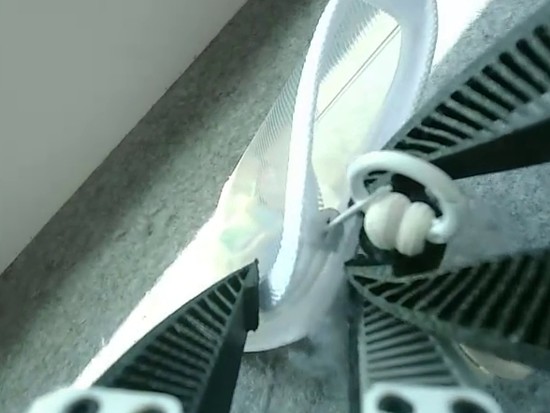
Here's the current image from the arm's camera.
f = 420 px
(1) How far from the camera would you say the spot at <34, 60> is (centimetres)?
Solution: roughly 38.1 cm
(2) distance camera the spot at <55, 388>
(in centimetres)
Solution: roughly 32.7 cm
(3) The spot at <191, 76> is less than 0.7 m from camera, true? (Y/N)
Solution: Y
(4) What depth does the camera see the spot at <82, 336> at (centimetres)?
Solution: roughly 34.4 cm
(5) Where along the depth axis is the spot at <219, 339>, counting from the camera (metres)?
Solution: roughly 0.098 m
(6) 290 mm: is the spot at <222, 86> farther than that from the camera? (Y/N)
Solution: Y
